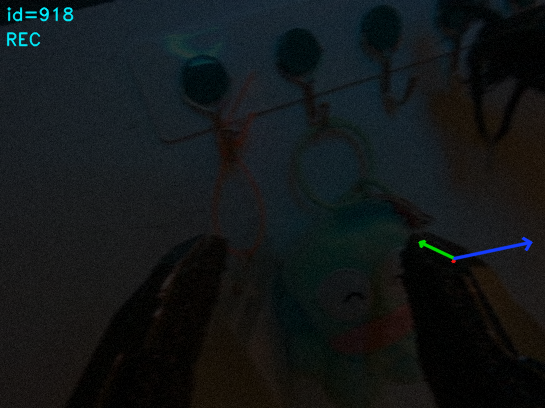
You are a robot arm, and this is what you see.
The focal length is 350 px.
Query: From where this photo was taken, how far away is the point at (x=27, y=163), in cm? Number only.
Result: 13.2
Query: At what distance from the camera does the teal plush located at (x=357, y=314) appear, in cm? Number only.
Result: 13.6
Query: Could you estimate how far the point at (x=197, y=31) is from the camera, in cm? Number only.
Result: 13.9
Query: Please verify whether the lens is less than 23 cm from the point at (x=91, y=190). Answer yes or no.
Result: Yes
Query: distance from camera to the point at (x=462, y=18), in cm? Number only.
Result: 16.2
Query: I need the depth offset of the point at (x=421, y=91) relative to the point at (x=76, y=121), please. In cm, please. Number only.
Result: 3.8
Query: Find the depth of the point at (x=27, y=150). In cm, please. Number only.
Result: 13.1
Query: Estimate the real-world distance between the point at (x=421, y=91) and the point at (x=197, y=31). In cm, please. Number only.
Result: 11.0
